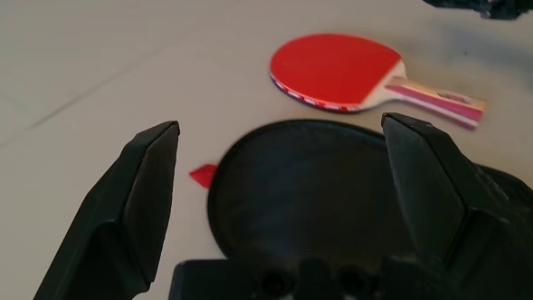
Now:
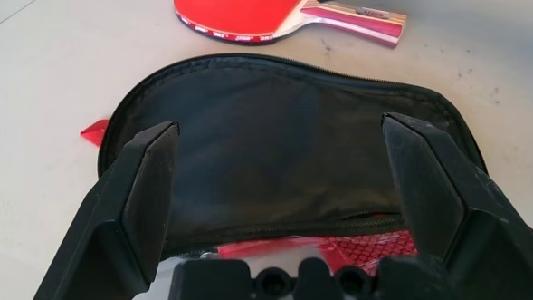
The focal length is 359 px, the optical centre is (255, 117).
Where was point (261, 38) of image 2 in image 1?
[348, 108]
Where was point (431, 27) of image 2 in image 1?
[512, 114]
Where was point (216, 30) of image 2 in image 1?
[308, 96]
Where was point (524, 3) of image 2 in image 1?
out of view
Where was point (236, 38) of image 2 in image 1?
[325, 106]
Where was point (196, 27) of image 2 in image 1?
[290, 92]
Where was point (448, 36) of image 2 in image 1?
[530, 125]
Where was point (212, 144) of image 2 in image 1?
[301, 199]
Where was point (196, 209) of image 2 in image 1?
[286, 255]
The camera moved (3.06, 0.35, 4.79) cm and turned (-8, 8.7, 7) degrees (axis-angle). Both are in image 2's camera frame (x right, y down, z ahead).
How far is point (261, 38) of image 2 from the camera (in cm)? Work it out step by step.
Match in image 1: (348, 108)
Lens distortion: small
Without the rotation = (348, 108) rotated by (8, -8.7, -7) degrees = (288, 50)
Disparity in x = 288 - 261 = 27 px
Pixels from centre = 288 - 255 = 33 px
Depth = (focal length * move right - pixels from centre * move ahead) / disparity = (359 * 3.06 - 33 * 4.79) / 27 = (1098.54 - 158.07) / 27 = 940.47 / 27 = 34.8 cm
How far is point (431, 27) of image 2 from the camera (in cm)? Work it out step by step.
Match in image 1: (512, 114)
Lens distortion: small
Without the rotation = (512, 114) rotated by (8, -8.7, -7) degrees = (435, 40)
Disparity in y = 40 - 27 = 13 px
Pixels from centre = 40 - 117 = -77 px
Depth = (focal length * move down - pixels from centre * move ahead) / disparity = (359 * 0.35 - (-77) * 4.79) / 13 = (125.65 - (-368.83)) / 13 = 494.48 / 13 = 38.0 cm
